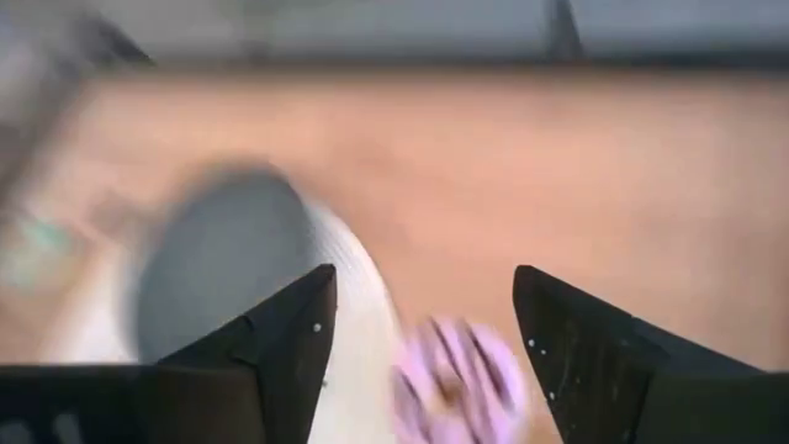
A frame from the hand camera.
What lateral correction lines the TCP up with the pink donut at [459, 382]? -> 0.028 m to the right
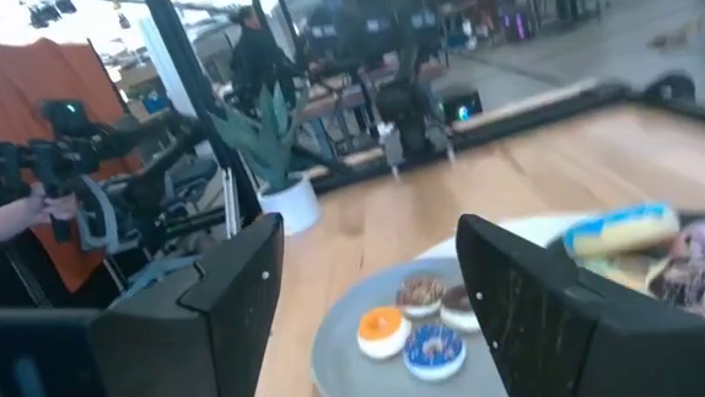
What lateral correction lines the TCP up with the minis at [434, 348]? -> 0.071 m to the right
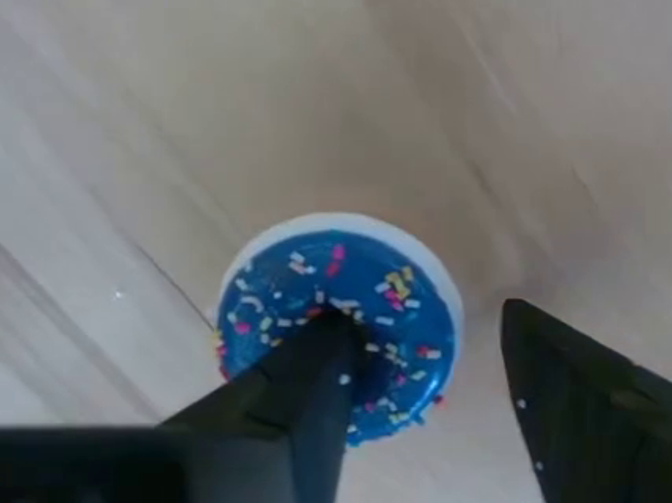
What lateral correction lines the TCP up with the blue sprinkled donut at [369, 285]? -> 0.014 m to the left
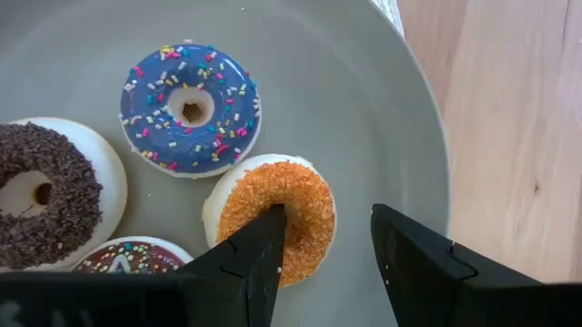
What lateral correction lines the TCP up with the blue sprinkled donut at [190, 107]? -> 0.046 m to the left
